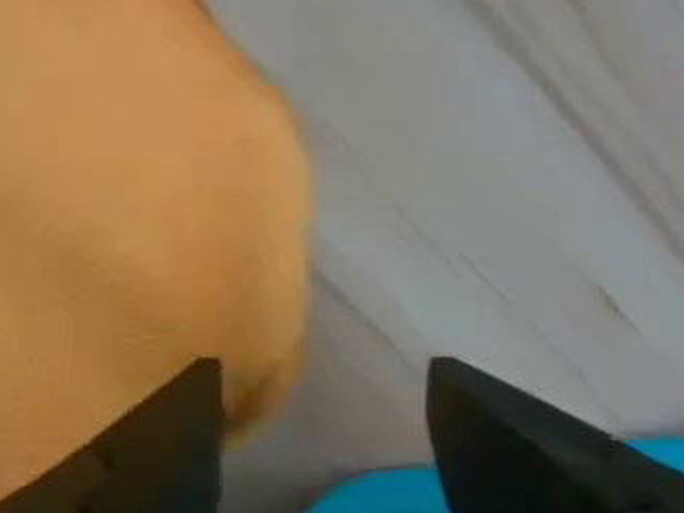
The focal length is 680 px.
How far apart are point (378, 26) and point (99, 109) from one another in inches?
2.91

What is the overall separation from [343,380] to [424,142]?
66mm

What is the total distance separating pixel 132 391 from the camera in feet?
0.521

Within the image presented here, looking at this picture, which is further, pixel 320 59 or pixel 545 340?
pixel 545 340

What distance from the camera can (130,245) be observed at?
157mm

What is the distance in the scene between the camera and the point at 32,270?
150 millimetres

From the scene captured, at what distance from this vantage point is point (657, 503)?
0.065 metres

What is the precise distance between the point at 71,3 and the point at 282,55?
5.1 centimetres

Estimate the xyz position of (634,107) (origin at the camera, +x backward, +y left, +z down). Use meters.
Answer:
(-0.203, -0.082, -0.042)

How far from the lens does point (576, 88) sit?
7.75 inches

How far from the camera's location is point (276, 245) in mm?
169

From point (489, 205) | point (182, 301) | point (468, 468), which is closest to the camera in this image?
point (468, 468)

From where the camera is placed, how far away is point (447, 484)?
0.099 metres

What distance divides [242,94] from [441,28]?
2.23 inches

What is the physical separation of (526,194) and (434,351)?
5.0cm

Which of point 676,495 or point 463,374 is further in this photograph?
point 463,374

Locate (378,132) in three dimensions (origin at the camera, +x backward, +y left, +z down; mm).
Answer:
(-177, -9, -32)

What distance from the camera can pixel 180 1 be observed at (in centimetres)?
15.9

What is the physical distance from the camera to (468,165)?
0.612 ft

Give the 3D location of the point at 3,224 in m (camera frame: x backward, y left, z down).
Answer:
(-0.147, 0.078, -0.007)

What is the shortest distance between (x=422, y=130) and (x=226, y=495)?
107mm

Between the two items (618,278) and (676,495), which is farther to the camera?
(618,278)

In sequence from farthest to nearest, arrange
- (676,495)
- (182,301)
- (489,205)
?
(489,205), (182,301), (676,495)
